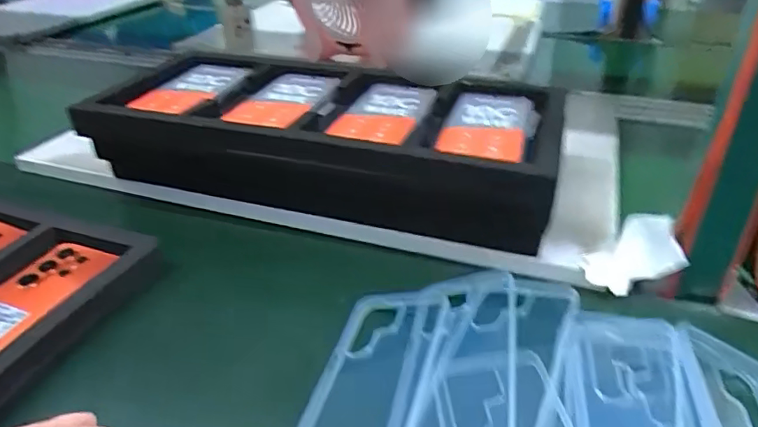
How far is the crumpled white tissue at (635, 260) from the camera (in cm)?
49.2
